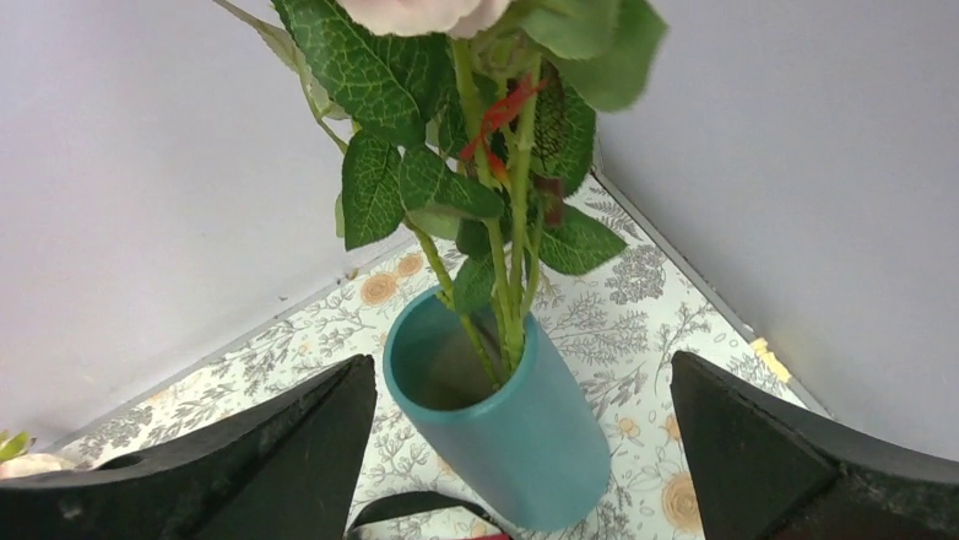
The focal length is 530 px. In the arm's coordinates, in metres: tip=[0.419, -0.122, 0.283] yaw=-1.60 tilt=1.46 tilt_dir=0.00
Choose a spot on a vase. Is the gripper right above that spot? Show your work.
Vase: pixel (518, 441)
Going straight down, the gripper lands at: (622, 536)
Gap right in the picture ≈ -0.028 m
Gap up in the picture ≈ 0.014 m
Picture right, in the arm's axes = (cos(yaw), sin(yaw)) = (cos(-1.60), sin(-1.60)) = (-0.029, -1.000)
Picture up, in the arm's axes = (-sin(yaw), cos(yaw)) = (1.000, -0.029)
Move = gap right × picture right + gap up × picture up = -0.028 × (-0.029, -1.000) + 0.014 × (1.000, -0.029) = (0.015, 0.028) m
Target = tip + move = (0.419, -0.122) + (0.015, 0.028) = (0.434, -0.094) m
Distance to move = √(0.015² + 0.028²) = 0.032 m
Lined up (within 0.02 m)? 0.032 ≥ 0.02, so no
